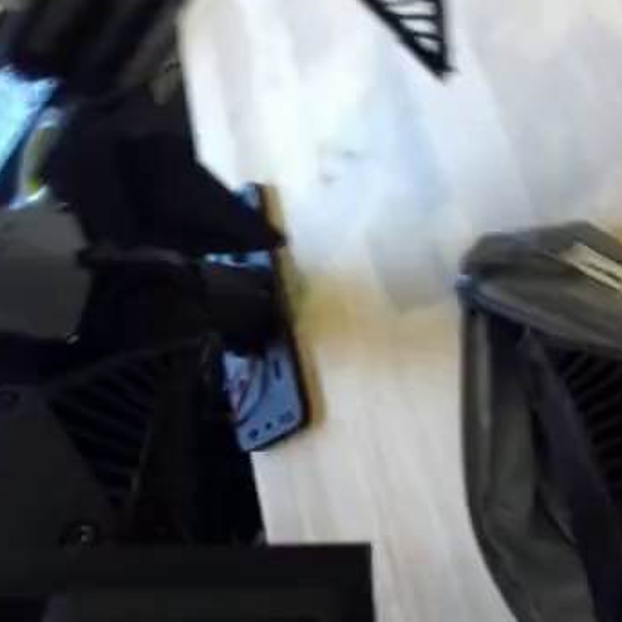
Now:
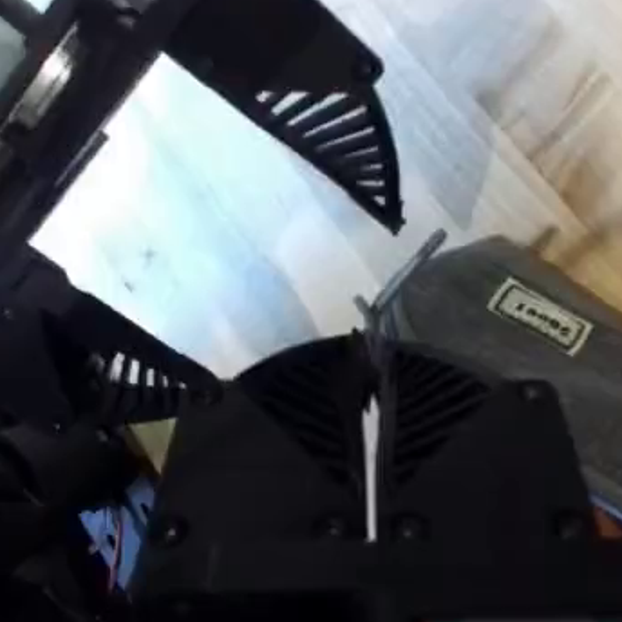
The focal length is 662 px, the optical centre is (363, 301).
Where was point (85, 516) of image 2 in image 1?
[231, 357]
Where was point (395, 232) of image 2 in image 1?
moved
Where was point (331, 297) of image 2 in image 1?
[487, 212]
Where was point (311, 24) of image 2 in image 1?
out of view
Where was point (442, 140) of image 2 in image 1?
out of view
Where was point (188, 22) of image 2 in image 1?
out of view
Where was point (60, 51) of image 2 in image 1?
out of view
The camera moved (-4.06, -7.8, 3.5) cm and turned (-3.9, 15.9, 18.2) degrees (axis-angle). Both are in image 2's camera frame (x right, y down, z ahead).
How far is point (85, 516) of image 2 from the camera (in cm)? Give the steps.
Match in image 1: (231, 357)
Lens distortion: small
Corrected for the turn = (231, 357) rotated by (3.9, -15.9, -18.2) degrees = (48, 388)
Parallax in y = 388 − 516 = -128 px
Pixels from centre = 388 − 301 = 87 px
Depth = (focal length × move down − pixels from centre × move ahead) ÷ parallax = (662 × (-7.8) − 87 × 3.5) ÷ (-128) = (-5163.6 − 304.5) ÷ (-128) = -5468.1 ÷ (-128) = 42.7 cm
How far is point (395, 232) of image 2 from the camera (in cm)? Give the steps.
Match in image 1: it moved, so can't triangulate
Depth ≈ 24.5 cm
